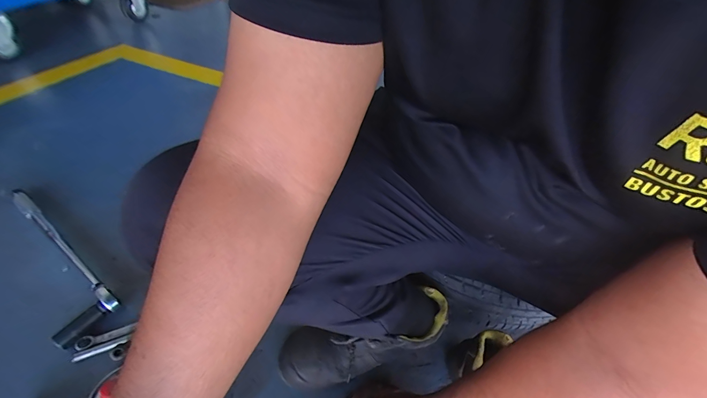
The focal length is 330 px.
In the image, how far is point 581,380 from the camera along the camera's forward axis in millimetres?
240

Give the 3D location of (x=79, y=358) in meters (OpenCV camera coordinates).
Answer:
(-0.459, 0.265, 0.543)

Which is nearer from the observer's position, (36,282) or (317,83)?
(317,83)

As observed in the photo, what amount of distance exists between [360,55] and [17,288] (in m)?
0.97

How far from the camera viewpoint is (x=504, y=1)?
15.6 cm

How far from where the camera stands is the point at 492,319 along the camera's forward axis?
57.7 cm

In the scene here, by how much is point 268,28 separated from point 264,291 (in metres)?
0.16

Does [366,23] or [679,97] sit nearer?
[679,97]

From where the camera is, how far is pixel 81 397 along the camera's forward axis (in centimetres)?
50.9

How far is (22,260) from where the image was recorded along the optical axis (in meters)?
0.75

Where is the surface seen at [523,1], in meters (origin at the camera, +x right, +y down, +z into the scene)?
(0.079, -0.092, 0.152)

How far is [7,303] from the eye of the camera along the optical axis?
738 mm

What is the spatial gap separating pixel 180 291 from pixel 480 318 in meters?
0.54

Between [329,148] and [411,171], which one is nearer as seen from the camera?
[329,148]

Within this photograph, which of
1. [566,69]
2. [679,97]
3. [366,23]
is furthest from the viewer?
[366,23]

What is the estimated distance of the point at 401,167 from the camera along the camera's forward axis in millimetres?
356

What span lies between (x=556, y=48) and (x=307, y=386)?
522 millimetres

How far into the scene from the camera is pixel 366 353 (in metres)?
0.50

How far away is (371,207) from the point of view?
1.038ft

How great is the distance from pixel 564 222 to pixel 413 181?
14.9 centimetres

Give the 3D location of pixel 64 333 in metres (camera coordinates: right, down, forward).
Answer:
(-0.491, 0.229, 0.553)

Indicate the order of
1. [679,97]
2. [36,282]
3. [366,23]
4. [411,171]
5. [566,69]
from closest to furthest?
[679,97]
[566,69]
[366,23]
[411,171]
[36,282]

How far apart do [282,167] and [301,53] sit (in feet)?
0.22
